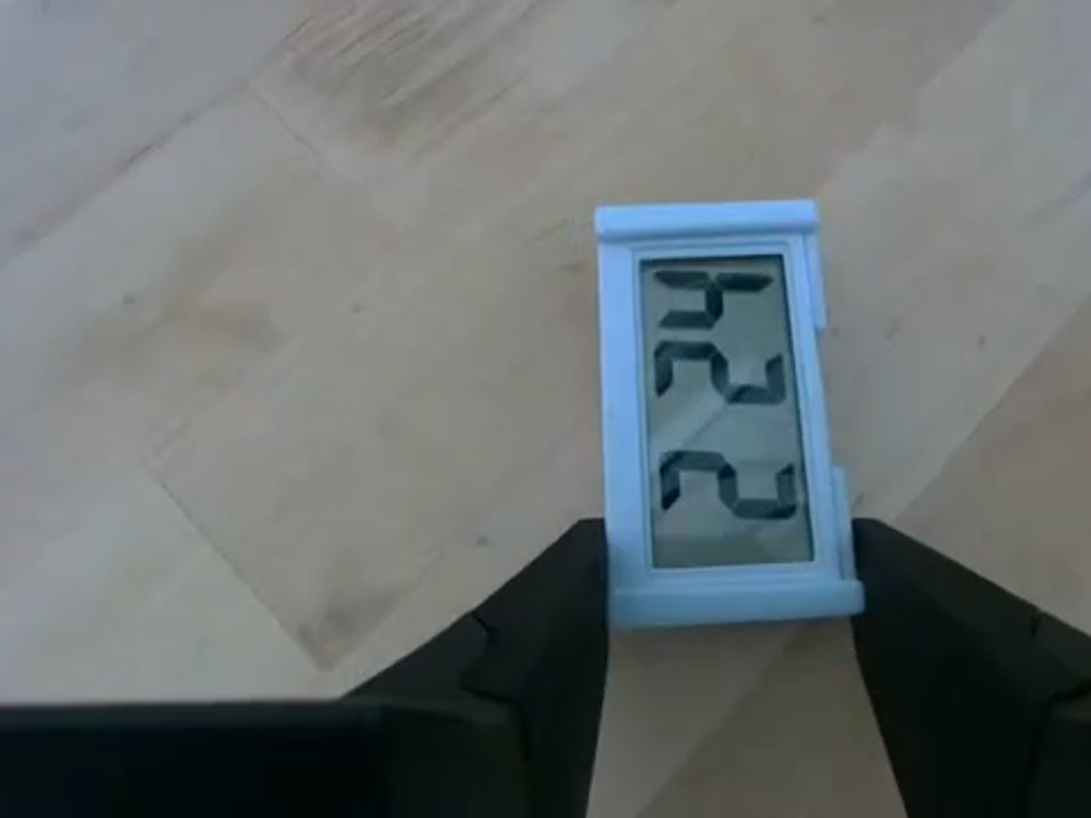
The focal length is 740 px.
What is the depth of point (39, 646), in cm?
10.5
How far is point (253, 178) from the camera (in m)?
0.13
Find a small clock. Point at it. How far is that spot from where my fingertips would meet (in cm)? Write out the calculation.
Where the fingertips would meet: pixel (724, 545), depth ≈ 11.0 cm
Small clock: pixel (728, 521), depth ≈ 10.1 cm
Forward = object depth - fingertip depth = 10.1 - 11.0 = -0.9 cm
Right of the fingertips ≈ 0.0 cm
Down from the fingertips ≈ -0.5 cm
Distance = √(forward² + right² + down²) = √((-0.9)² + 0.0² + (-0.5)²) = 1.0 cm
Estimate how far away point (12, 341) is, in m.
0.12
